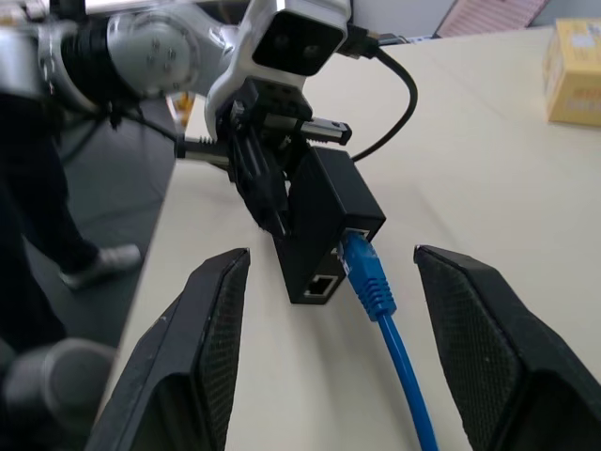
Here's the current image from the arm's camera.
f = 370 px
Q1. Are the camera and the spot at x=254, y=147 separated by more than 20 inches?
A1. No

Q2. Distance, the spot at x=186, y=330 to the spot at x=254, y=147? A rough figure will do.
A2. About 5 inches

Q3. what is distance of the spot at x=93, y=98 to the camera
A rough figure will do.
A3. About 11 inches

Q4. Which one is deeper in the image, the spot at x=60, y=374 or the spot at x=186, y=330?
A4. The spot at x=60, y=374

